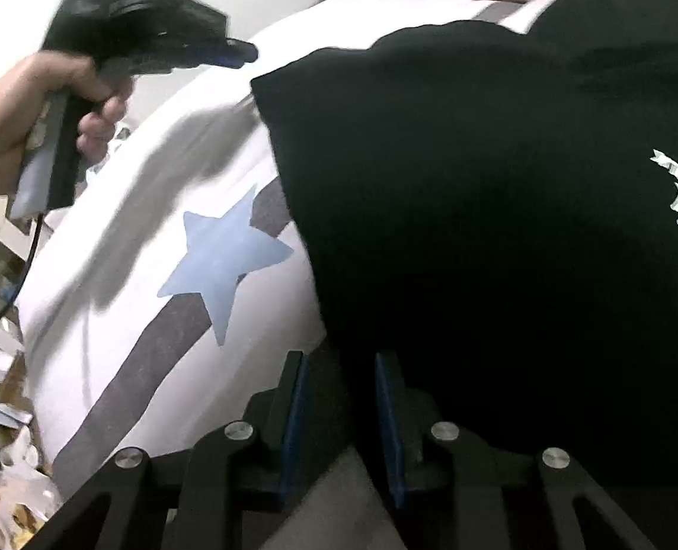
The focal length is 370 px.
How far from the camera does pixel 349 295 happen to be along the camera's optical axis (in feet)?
0.53

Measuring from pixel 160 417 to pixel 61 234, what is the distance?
29.9 cm

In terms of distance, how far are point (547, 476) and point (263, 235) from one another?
18.3 cm

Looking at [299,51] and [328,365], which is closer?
[328,365]

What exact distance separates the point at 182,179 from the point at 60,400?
0.661 ft

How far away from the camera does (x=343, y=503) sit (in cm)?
12.1

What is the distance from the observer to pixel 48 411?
7.77 inches

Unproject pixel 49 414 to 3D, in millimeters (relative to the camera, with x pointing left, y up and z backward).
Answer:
(216, -105, -196)

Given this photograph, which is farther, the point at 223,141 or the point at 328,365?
the point at 223,141

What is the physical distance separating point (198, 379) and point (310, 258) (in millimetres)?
84

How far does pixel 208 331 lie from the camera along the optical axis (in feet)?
0.60

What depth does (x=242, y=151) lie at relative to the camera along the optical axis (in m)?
0.27

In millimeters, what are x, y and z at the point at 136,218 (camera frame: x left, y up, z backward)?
(169, 47, -272)

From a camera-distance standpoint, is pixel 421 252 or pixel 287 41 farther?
pixel 287 41

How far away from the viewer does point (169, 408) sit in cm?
16.7

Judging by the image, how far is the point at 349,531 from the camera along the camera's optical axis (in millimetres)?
114

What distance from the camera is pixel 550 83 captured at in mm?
179
